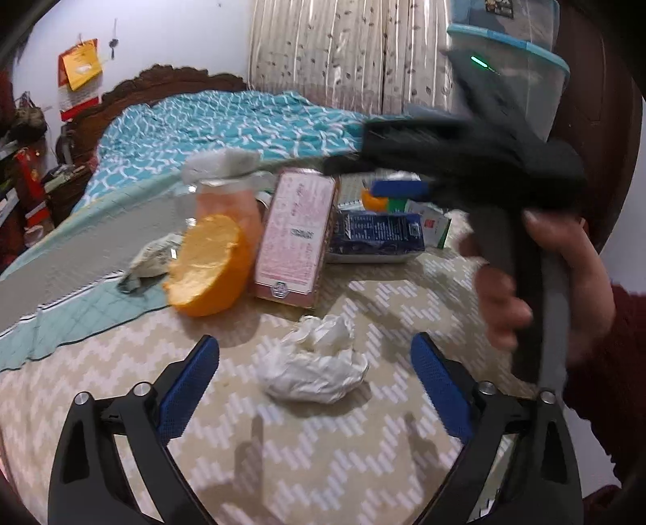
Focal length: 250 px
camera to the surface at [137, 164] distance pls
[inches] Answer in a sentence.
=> The surface at [137, 164] lies at roughly 26.8 in from the camera.
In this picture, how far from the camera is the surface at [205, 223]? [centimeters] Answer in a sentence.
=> Looking through the camera, the surface at [205, 223] is about 20.5 cm away.
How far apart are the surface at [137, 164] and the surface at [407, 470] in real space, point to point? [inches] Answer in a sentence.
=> The distance of the surface at [137, 164] from the surface at [407, 470] is about 41.7 in.
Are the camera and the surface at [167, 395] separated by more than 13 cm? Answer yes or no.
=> No.
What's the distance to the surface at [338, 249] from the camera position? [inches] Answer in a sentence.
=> Relative to the camera, the surface at [338, 249] sits at a depth of 9.1 in.
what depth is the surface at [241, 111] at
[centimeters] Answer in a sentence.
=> The surface at [241, 111] lies at roughly 149.7 cm from the camera.
